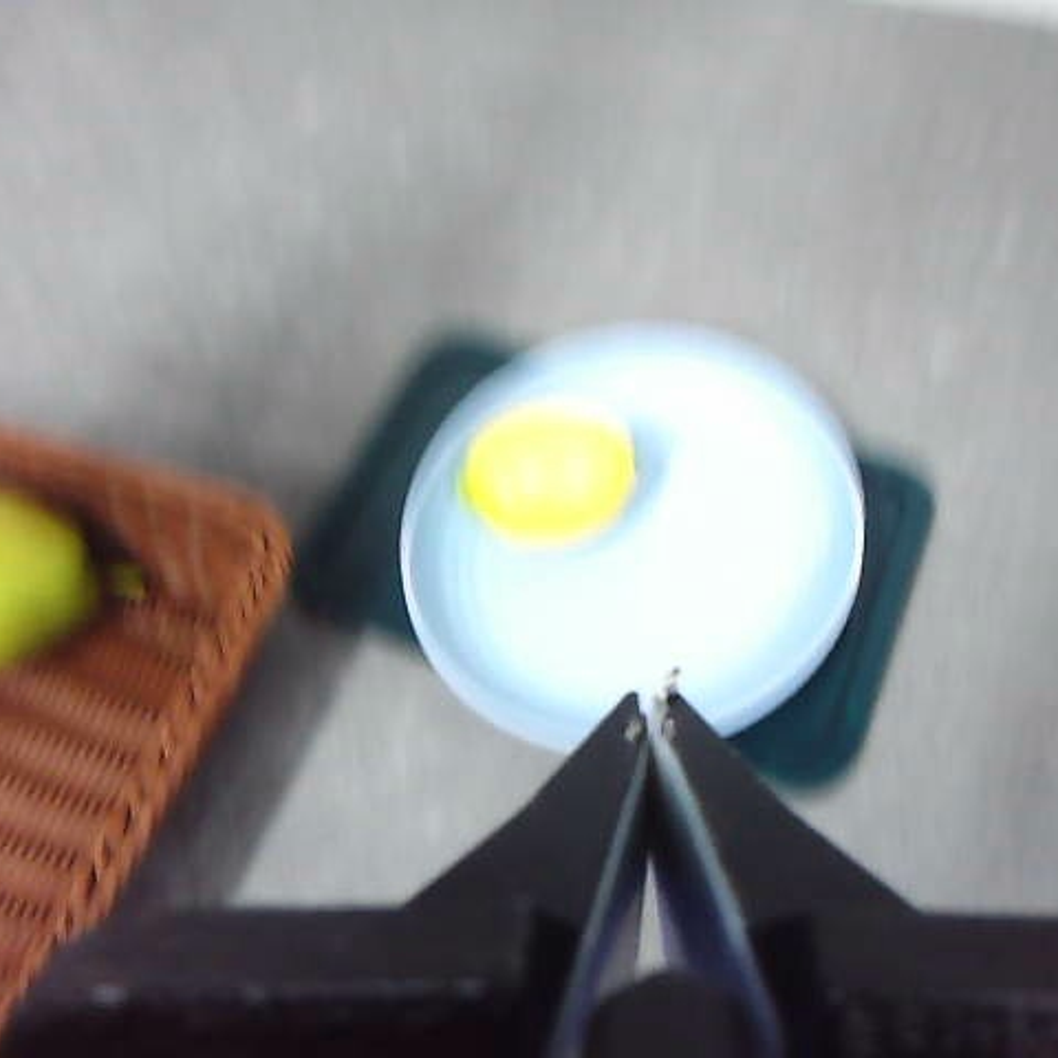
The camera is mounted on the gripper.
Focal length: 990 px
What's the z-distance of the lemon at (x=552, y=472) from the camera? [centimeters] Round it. about 41cm
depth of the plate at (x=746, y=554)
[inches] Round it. about 17in
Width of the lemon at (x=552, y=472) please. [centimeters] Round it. about 7cm
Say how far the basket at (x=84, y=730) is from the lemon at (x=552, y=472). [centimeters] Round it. about 22cm
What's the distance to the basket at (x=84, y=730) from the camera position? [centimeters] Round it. about 42cm
